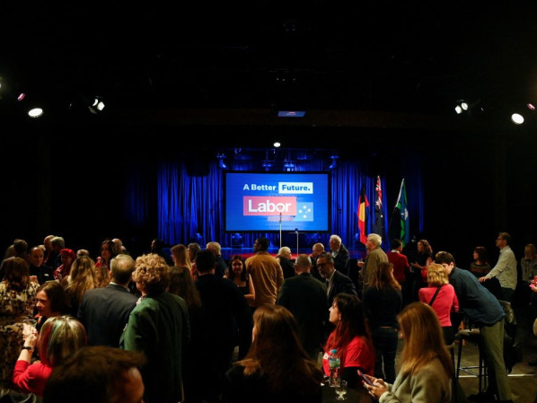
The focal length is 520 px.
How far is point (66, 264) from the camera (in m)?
6.074
